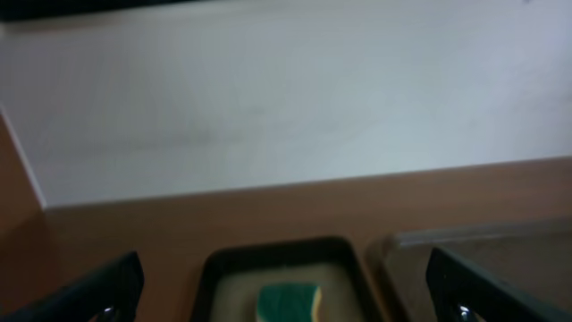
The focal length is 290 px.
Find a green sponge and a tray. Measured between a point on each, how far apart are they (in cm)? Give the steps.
Green sponge: at (289, 300), depth ≈ 30.8 cm
Tray: at (328, 249), depth ≈ 39.0 cm
Gap in the image plane ≈ 6.1 cm
Depth gap = 39.0 - 30.8 = 8.2 cm
Total distance = √(gap in the image plane² + depth gap²) = √(6.1² + 8.2²) = 10.2 cm
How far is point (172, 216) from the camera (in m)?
0.565
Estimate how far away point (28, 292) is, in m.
0.404
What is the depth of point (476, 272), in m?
0.073
